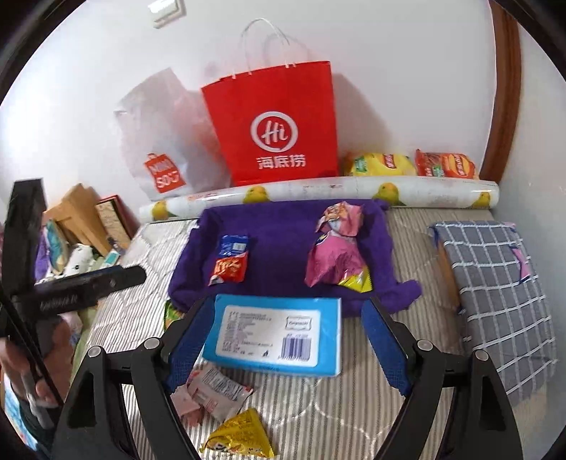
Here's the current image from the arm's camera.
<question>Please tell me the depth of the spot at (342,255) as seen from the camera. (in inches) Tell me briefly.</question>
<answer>The z-distance from the camera to the spot at (342,255) is 10.9 in.</answer>
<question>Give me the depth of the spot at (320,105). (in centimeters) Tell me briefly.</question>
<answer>Seen from the camera, the spot at (320,105) lies at a depth of 32.5 cm.</answer>
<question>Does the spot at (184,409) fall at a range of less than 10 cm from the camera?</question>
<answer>No.</answer>
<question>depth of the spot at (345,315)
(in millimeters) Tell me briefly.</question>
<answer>The spot at (345,315) appears at a camera distance of 266 mm.</answer>
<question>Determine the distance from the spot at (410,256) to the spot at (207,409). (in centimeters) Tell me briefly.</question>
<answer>The spot at (410,256) and the spot at (207,409) sit about 37.4 cm from each other.</answer>
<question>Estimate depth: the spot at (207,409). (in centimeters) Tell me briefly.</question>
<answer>Along the camera's viewing axis, the spot at (207,409) is 18.6 cm out.</answer>
